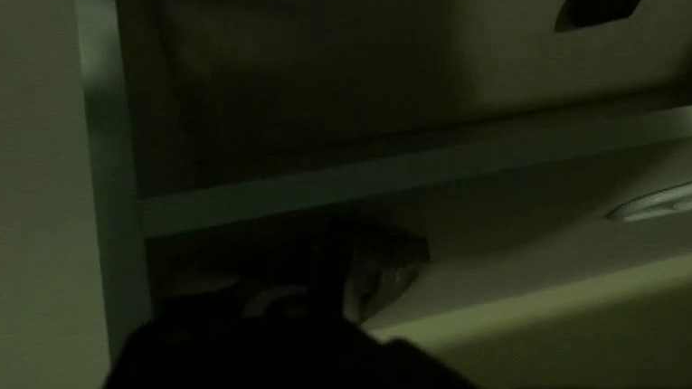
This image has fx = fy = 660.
I need to know: is the upright panel near (104, 99) nearer the camera than the surface at (685, 317) is?
Yes.
I need to know: is the surface at (328, 124) nearer the camera than the surface at (149, 254) is?
No.
I need to know: is the surface at (12, 294) nearer the camera than the surface at (423, 4) is?
No.
I need to know: is the surface at (548, 34) nearer the camera than the surface at (600, 240) is?
No.
The surface at (548, 34) and the upright panel near (104, 99): distance, in centimetres? Tell me briefly.
Around 39.4 cm.
Checking: how far is the surface at (600, 240) from the surface at (685, 317), in centimetres? Tell me briefly.
27.9 cm or so.
